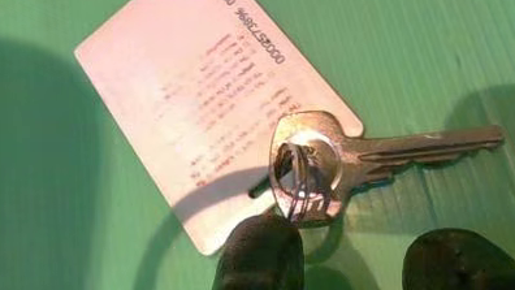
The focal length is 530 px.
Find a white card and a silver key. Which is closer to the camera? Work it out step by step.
White card: at (193, 68), depth ≈ 13.9 cm
Silver key: at (320, 165), depth ≈ 11.6 cm
Comparison: 11.6 < 13.9
Closer: silver key
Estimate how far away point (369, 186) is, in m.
0.122
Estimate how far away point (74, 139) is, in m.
0.145
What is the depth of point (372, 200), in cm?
12.3
